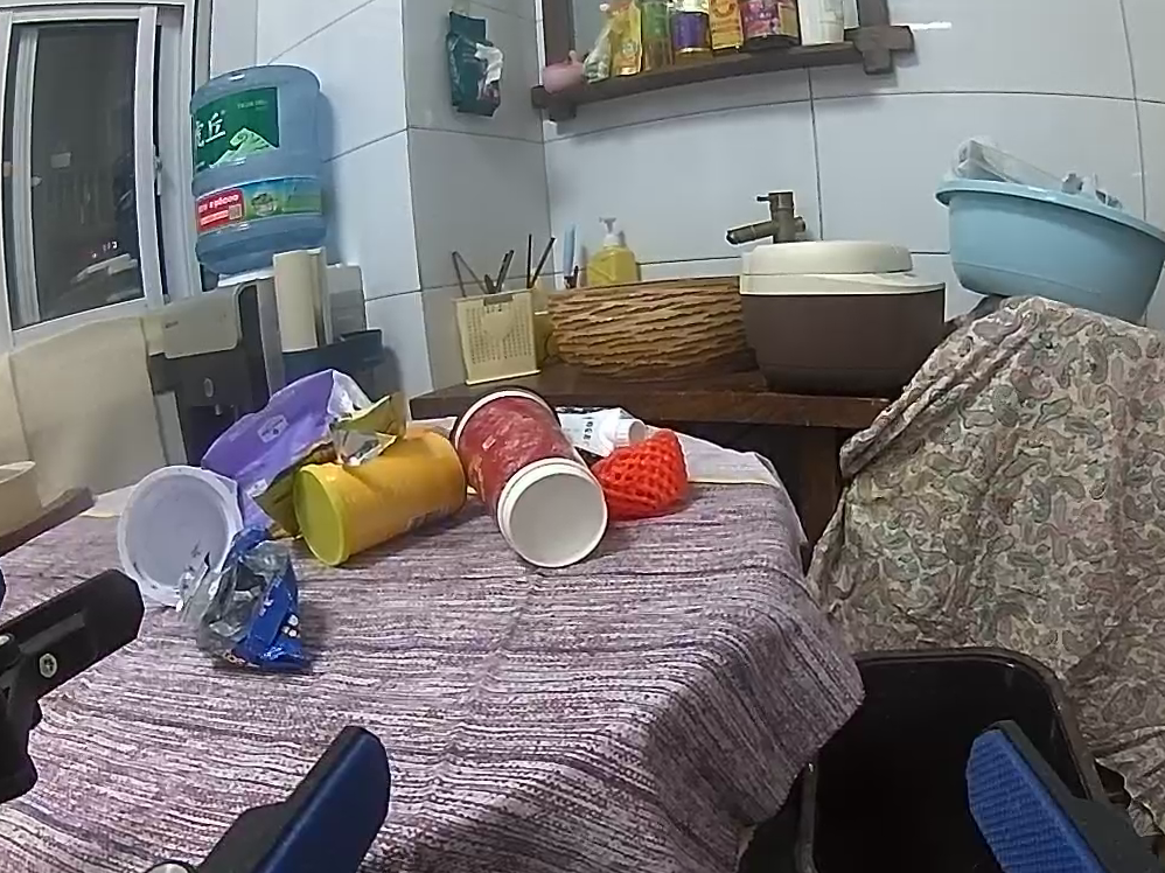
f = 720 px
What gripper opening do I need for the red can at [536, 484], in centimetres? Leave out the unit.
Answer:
6.3
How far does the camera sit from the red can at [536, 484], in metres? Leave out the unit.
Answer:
0.405
